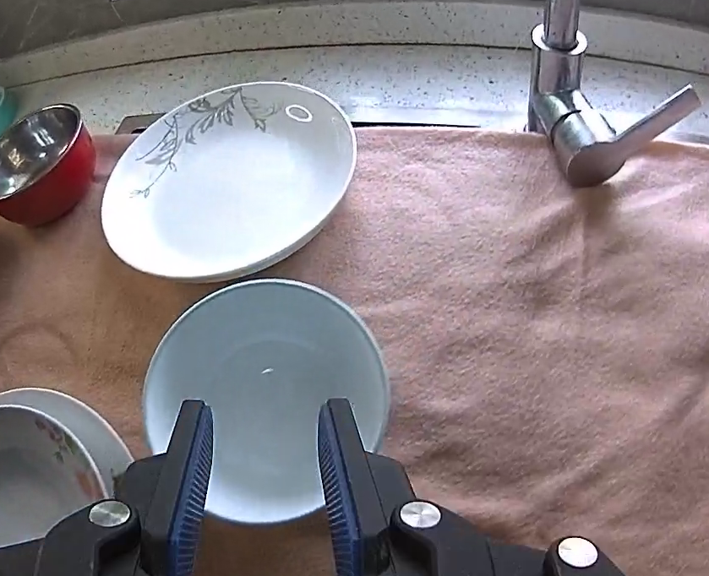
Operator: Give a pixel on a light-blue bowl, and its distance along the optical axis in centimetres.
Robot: (261, 370), 25 cm
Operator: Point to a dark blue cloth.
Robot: I'd need a view that shows the dark blue cloth, and this one doesn't.
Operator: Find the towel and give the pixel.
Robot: (599, 336)
